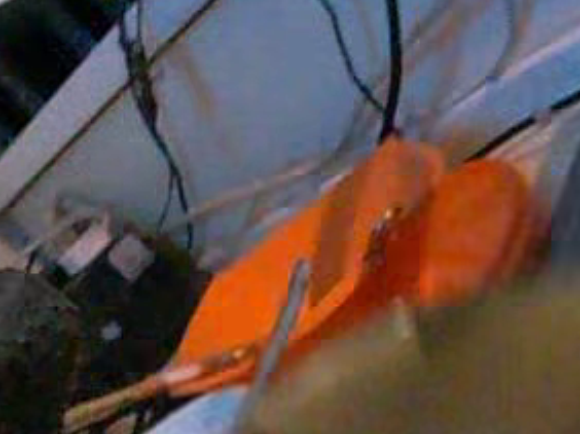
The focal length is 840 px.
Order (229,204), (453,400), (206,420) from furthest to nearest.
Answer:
(229,204) → (206,420) → (453,400)

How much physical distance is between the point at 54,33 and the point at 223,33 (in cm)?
23.8

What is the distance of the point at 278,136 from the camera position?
2.009ft

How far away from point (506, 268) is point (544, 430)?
319mm

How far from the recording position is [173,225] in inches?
29.09

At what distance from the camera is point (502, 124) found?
51.4 cm

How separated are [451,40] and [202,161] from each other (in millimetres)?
244

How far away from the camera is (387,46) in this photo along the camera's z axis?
1.710 feet

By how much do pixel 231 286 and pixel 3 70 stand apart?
0.386 metres

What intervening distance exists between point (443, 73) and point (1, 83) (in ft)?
1.491

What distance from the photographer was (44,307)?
0.300ft

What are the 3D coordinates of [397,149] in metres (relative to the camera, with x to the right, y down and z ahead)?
(0.060, -0.037, 0.462)

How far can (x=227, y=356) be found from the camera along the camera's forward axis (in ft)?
1.396

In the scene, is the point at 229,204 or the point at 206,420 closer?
the point at 206,420

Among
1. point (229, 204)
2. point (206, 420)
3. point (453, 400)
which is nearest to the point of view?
point (453, 400)

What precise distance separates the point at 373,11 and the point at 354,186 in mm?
110

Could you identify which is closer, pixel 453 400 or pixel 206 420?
pixel 453 400

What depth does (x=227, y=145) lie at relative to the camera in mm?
646

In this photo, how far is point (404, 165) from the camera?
455 millimetres

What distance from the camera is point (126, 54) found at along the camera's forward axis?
1.981 ft

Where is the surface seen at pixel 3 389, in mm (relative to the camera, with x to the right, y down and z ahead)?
(-28, 17, 78)

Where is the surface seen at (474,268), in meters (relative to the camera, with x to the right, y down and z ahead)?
(0.086, 0.025, 0.387)
